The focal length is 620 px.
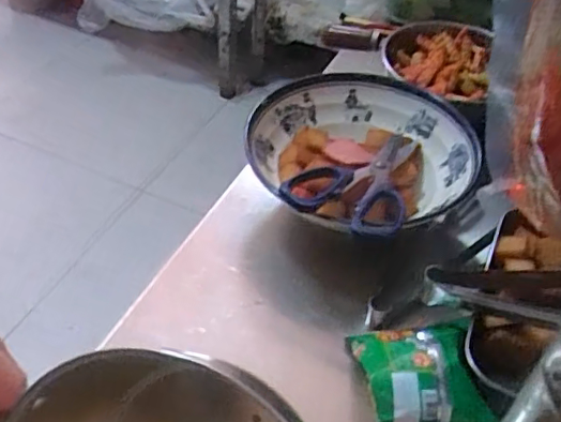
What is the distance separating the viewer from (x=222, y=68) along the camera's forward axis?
2.15 meters

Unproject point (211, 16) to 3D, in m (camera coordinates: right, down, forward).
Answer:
(-0.210, -0.590, 1.875)

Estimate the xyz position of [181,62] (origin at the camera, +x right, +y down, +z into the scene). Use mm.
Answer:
(-363, -544, 2265)

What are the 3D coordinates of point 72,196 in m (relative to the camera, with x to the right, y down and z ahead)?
(-0.634, -0.044, 1.887)

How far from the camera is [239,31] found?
2.02m

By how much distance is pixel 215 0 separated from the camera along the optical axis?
73.38 inches

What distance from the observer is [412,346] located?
44.7cm

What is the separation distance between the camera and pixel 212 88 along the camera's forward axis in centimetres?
212.3

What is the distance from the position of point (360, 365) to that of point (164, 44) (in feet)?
6.74

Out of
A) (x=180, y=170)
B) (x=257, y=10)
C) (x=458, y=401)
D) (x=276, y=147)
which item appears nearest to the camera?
(x=458, y=401)

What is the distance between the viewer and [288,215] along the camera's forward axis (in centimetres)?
58.3

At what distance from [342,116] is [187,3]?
137.8cm

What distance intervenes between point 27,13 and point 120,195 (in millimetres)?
973

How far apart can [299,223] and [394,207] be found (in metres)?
0.13

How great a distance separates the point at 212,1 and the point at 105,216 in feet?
2.34

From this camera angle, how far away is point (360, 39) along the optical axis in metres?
0.72

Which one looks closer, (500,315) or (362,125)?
(500,315)

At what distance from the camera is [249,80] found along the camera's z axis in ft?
7.06

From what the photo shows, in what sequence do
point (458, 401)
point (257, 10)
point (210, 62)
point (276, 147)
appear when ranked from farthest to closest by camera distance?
point (210, 62) → point (257, 10) → point (276, 147) → point (458, 401)

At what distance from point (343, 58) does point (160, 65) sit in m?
1.63

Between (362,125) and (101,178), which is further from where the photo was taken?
(101,178)

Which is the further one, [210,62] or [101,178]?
[210,62]

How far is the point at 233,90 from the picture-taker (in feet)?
6.99
